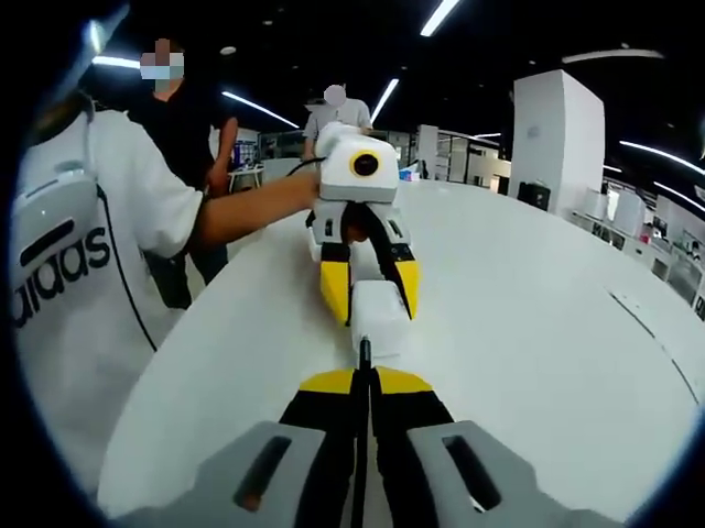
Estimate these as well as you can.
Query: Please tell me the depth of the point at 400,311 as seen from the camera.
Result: around 0.147 metres
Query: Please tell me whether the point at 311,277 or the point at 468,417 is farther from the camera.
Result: the point at 311,277
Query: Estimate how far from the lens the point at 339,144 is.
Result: around 0.183 metres
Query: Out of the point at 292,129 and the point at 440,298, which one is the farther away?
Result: the point at 292,129
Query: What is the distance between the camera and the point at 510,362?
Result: around 0.144 metres
